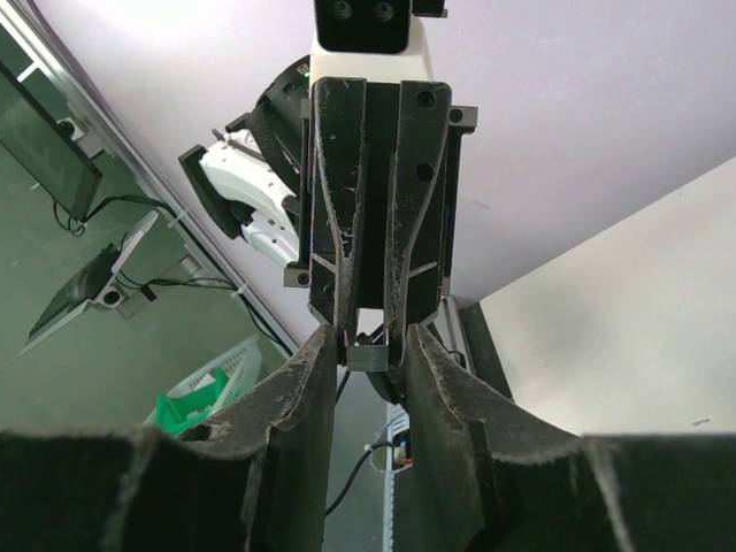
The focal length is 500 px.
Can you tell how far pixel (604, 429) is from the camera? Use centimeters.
About 44.0 cm
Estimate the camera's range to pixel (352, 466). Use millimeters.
About 620 mm
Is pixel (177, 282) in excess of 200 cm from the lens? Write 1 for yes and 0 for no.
0
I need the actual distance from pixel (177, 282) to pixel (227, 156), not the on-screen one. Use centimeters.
About 44.5 cm
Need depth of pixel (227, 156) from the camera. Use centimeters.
About 48.1 cm
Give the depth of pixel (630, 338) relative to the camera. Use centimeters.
About 51.3 cm
